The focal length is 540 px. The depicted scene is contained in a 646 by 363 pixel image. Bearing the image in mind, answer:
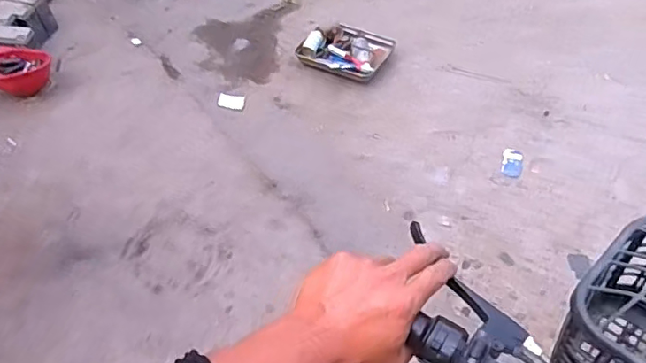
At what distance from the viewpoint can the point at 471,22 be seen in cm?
228.0

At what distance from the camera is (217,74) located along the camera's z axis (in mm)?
2063

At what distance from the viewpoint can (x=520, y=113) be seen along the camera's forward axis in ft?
6.312

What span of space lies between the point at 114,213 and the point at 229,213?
343 mm

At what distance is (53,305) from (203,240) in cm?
42.6

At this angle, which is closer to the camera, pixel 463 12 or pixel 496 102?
pixel 496 102

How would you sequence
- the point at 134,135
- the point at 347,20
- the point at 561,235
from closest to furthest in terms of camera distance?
the point at 561,235 < the point at 134,135 < the point at 347,20

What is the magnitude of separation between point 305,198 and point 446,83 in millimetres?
740

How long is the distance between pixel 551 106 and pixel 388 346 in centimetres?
171.5

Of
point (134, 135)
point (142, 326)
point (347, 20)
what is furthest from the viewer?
point (347, 20)

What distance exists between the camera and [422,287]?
46.6 centimetres

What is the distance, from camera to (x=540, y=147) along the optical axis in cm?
181.6

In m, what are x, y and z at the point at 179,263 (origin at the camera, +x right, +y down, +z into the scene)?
(-0.413, 0.235, 1.564)

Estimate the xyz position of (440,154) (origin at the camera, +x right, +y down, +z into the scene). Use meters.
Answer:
(0.393, -0.090, 1.825)

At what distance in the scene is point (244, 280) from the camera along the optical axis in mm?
1524

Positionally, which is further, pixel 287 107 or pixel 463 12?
pixel 463 12

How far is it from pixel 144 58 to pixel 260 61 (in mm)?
447

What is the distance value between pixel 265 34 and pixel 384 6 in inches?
20.63

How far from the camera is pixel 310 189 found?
172.4 cm

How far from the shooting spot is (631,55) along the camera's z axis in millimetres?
2092

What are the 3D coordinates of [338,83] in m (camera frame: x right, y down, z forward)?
(0.058, -0.364, 2.031)

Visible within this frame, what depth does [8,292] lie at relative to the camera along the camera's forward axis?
4.837ft

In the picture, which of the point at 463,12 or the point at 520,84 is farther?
the point at 463,12
